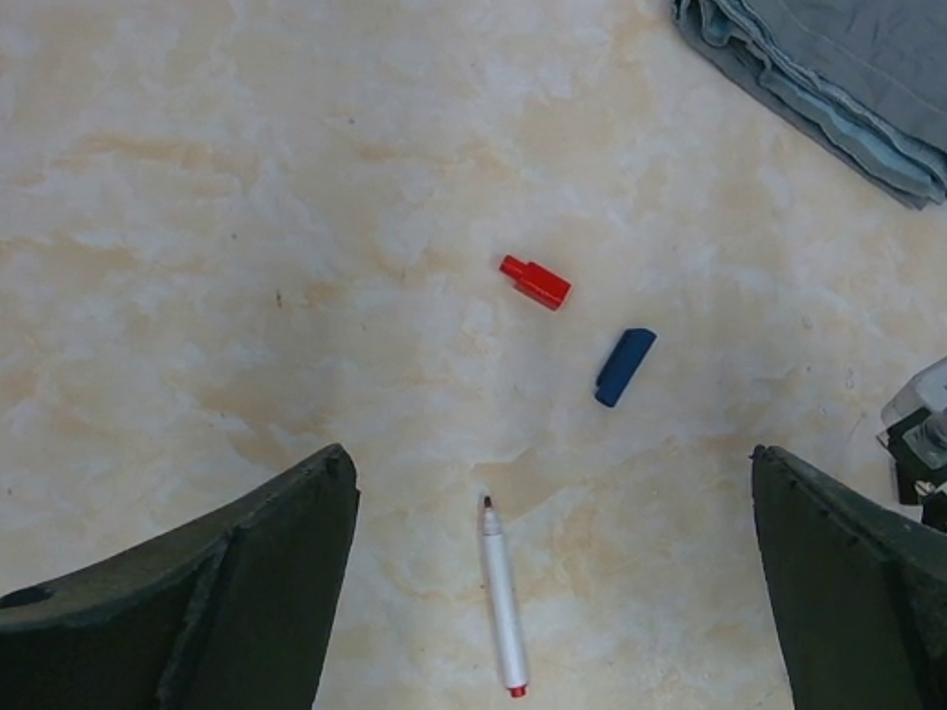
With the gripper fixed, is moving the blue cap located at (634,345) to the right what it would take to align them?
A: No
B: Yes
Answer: A
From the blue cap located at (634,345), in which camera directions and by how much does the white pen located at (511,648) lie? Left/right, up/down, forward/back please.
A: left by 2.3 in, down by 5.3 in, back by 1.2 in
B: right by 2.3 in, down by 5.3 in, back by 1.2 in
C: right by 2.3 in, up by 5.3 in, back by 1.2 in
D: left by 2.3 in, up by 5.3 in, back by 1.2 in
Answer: A
